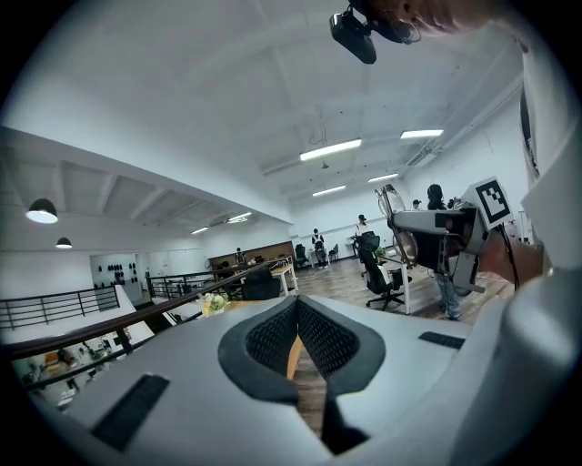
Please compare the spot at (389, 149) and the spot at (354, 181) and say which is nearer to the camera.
spot at (389, 149)

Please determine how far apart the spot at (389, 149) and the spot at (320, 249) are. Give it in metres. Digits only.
4.56

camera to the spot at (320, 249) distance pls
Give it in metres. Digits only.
5.42

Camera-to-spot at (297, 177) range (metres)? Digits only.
4.95

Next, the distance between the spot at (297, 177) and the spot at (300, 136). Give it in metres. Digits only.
2.04

